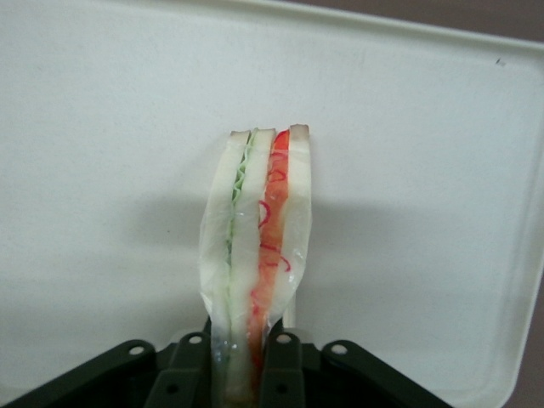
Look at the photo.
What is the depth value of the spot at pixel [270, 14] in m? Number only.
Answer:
0.192
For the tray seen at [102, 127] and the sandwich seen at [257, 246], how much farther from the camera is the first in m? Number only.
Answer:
0.052
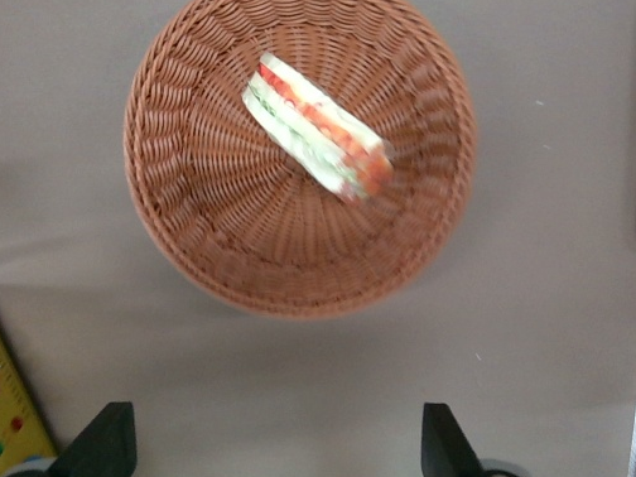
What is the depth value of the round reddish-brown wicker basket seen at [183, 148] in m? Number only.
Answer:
0.449
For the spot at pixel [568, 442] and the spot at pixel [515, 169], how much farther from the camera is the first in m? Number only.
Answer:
0.112
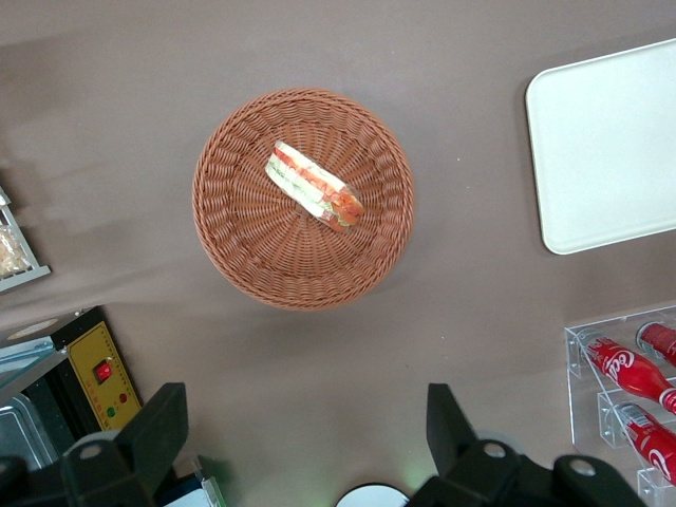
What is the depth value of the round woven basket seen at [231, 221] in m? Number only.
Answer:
0.586
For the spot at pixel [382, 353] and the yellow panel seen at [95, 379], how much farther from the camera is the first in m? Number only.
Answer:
0.099
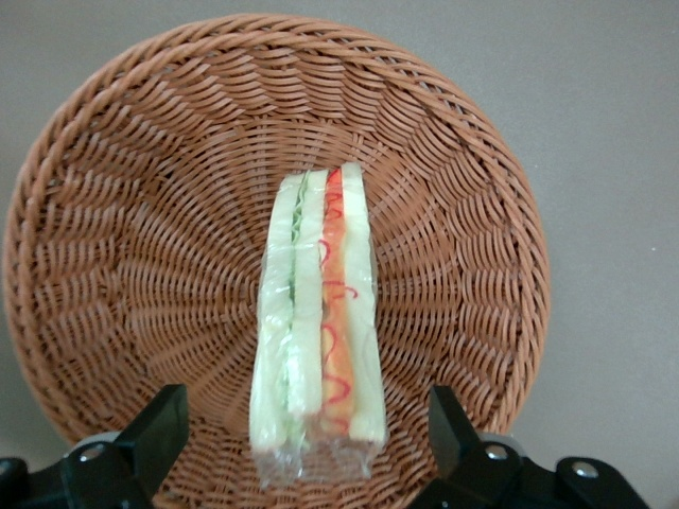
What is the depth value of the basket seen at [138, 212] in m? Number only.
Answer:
0.256
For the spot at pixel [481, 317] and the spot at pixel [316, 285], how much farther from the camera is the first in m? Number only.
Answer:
0.064
